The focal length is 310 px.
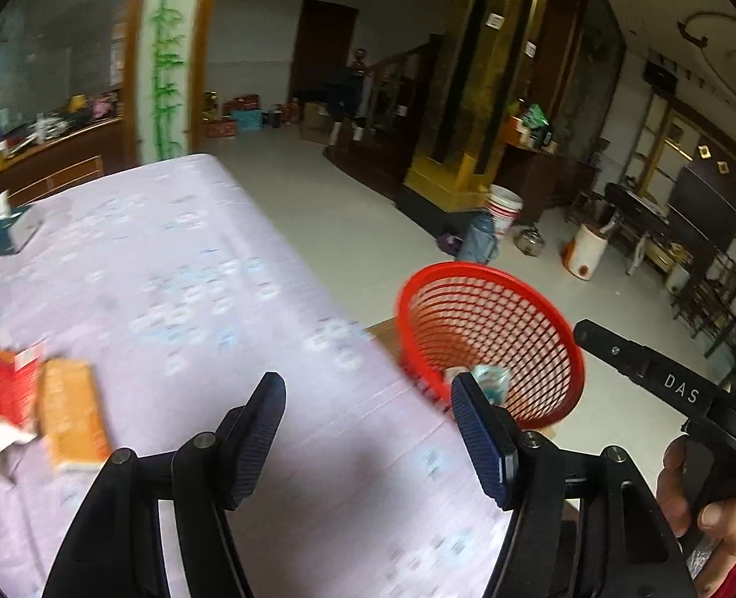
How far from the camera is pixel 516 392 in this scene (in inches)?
14.01

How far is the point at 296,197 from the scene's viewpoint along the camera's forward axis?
218.9cm

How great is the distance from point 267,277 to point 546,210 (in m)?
3.74

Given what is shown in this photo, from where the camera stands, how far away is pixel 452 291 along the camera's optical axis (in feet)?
1.17

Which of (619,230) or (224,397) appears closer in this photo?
(224,397)

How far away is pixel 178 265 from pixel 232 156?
118.82 inches

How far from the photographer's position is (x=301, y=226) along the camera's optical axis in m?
1.89

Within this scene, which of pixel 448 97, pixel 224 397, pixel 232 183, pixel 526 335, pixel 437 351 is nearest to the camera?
pixel 224 397

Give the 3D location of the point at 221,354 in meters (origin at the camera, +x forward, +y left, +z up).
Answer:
(0.238, 0.123, -0.047)

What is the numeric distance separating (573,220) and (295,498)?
402.9cm

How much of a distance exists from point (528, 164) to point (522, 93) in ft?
1.98

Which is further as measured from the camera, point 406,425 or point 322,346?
point 322,346

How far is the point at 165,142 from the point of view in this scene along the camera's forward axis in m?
0.92

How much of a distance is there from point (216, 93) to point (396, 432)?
4664 millimetres

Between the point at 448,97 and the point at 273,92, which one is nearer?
the point at 448,97

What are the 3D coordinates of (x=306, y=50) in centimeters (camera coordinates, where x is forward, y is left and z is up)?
(346.0, 91.1, 367.7)

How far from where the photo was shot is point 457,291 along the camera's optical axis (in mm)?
359

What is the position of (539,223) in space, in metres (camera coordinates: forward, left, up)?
(2.770, -1.748, 0.764)

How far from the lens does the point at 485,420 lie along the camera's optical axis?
0.08m

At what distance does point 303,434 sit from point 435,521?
10.8 centimetres

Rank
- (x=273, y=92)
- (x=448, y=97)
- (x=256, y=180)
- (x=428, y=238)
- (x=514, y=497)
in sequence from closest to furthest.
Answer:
1. (x=514, y=497)
2. (x=448, y=97)
3. (x=428, y=238)
4. (x=256, y=180)
5. (x=273, y=92)

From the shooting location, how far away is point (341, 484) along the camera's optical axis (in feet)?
0.58

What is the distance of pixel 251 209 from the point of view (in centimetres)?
42.7
